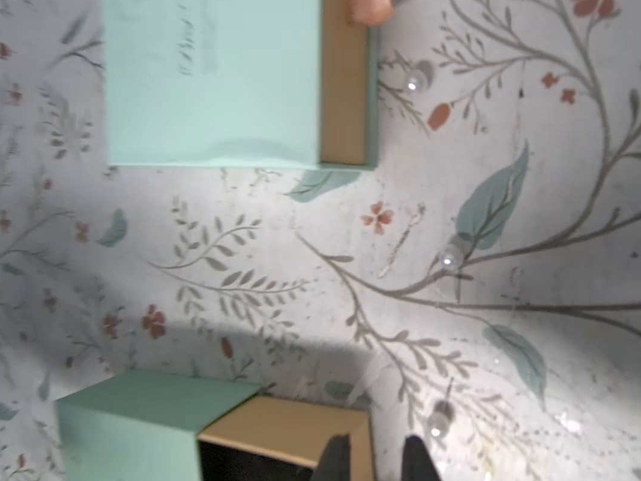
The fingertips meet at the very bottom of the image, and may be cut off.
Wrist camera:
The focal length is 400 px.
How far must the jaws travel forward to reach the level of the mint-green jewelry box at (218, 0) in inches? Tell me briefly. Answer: About 2.8 inches, forward only.
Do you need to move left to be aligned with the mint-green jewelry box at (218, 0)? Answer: yes
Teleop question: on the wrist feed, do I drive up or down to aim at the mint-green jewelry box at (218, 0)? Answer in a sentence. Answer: Go up.
